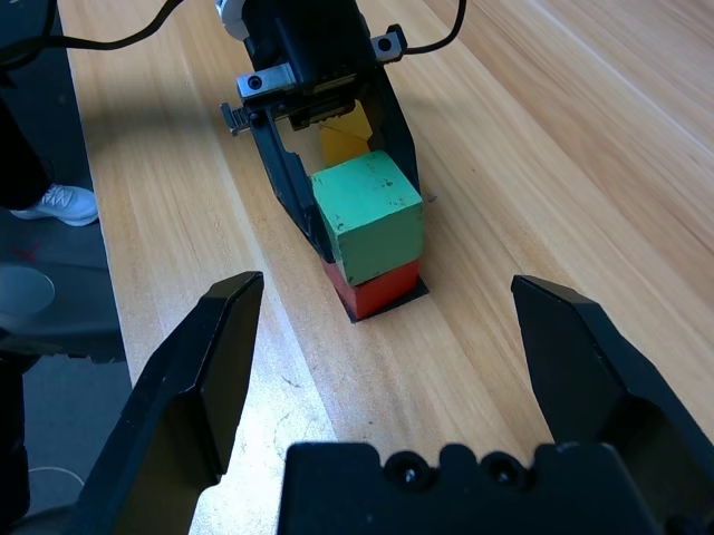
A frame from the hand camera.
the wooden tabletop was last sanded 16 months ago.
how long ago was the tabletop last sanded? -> 16 months ago
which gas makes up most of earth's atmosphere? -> nitrogen
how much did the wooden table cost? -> can't tell from the photo
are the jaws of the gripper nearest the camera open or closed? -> they're open, with a wide gap between them.
Give me the range from the camera to the surface at (340, 109). A rough figure will do. -> It's about 237mm away.
From the viewpoint of this shot, is the yellow block at (346, 138) under 600mm away? -> Yes
Say the depth of the green block at (369, 217). A rough figure will do. -> Looks like 186mm.
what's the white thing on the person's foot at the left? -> it's a white shoe.
